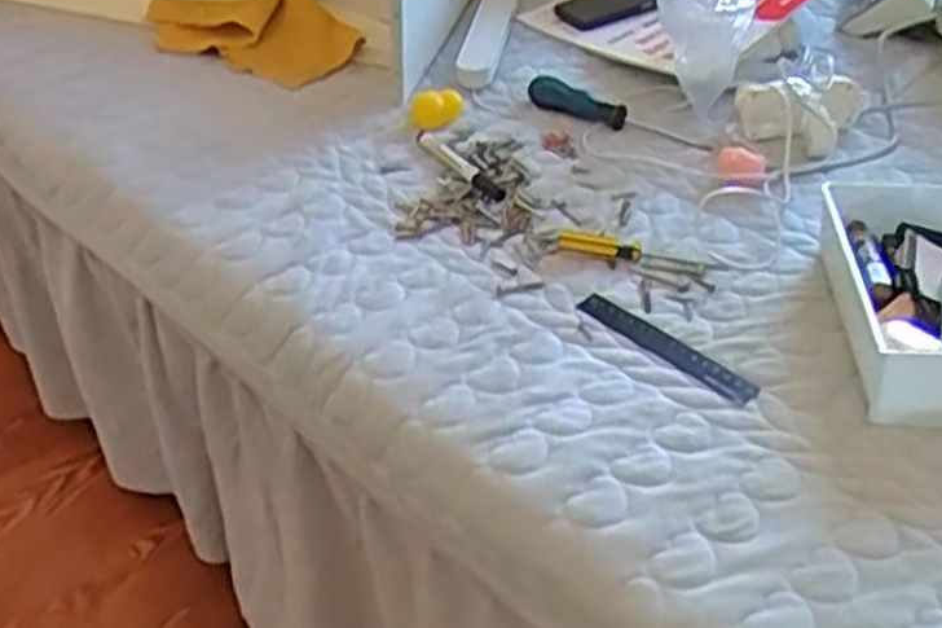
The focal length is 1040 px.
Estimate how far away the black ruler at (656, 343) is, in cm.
77.4
